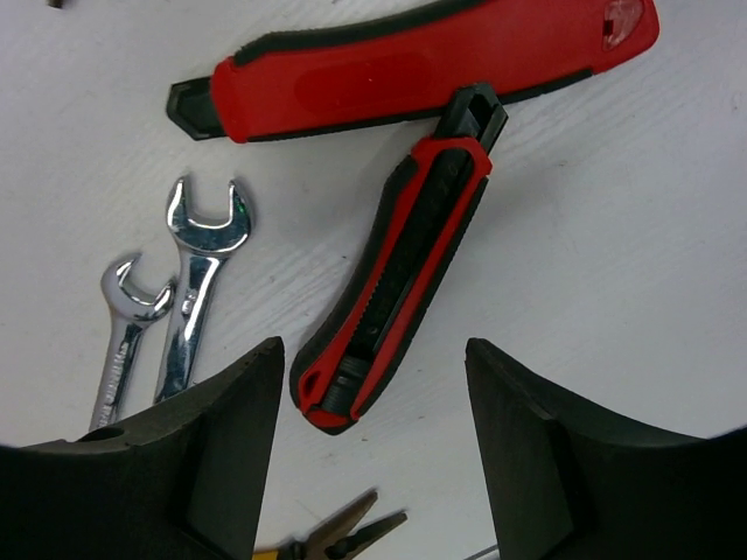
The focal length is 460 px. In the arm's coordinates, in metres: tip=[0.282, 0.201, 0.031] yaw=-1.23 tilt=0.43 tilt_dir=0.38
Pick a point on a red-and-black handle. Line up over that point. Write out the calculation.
Red-and-black handle: pixel (343, 368)
Where the gripper would land: (375, 310)
Offset right in the image: about -0.013 m
Offset up in the image: about -0.027 m
Image right, in the arm's axes = (cos(yaw), sin(yaw)) = (cos(-1.23), sin(-1.23)) = (0.334, -0.942)
Image up, in the arm's axes = (-sin(yaw), cos(yaw)) = (0.942, 0.334)
Move = offset right * image right + offset up * image up = -0.013 * (0.334, -0.942) + (-0.027) * (0.942, 0.334) = (-0.030, 0.003) m
Goal = tip + move = (0.282, 0.201) + (-0.030, 0.003) = (0.252, 0.204) m
Distance to move = sqrt((-0.030)^2 + 0.003^2) = 0.030 m
Lined up already (within 0.02 m)? 0.030 >= 0.02, so no
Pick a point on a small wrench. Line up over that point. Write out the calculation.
Small wrench: pixel (135, 309)
Where the gripper would land: (375, 310)
Offset right in the image: about -0.104 m
Offset up in the image: about -0.008 m
Image right, in the arm's axes = (cos(yaw), sin(yaw)) = (cos(-1.23), sin(-1.23)) = (0.334, -0.942)
Image up, in the arm's axes = (-sin(yaw), cos(yaw)) = (0.942, 0.334)
Move = offset right * image right + offset up * image up = -0.104 * (0.334, -0.942) + (-0.008) * (0.942, 0.334) = (-0.042, 0.095) m
Goal = tip + move = (0.282, 0.201) + (-0.042, 0.095) = (0.240, 0.296) m
Distance to move = sqrt((-0.042)^2 + 0.095^2) = 0.104 m
Lined up already (within 0.02 m)? 0.104 >= 0.02, so no
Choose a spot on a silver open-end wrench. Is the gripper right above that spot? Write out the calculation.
Silver open-end wrench: pixel (206, 242)
Where the gripper would land: (375, 310)
Offset right in the image: about -0.067 m
Offset up in the image: about 0.023 m
Image right, in the arm's axes = (cos(yaw), sin(yaw)) = (cos(-1.23), sin(-1.23)) = (0.334, -0.942)
Image up, in the arm's axes = (-sin(yaw), cos(yaw)) = (0.942, 0.334)
Move = offset right * image right + offset up * image up = -0.067 * (0.334, -0.942) + 0.023 * (0.942, 0.334) = (-0.001, 0.071) m
Goal = tip + move = (0.282, 0.201) + (-0.001, 0.071) = (0.281, 0.272) m
Distance to move = sqrt((-0.001)^2 + 0.071^2) = 0.071 m
Lined up (within 0.02 m)? 0.071 >= 0.02, so no
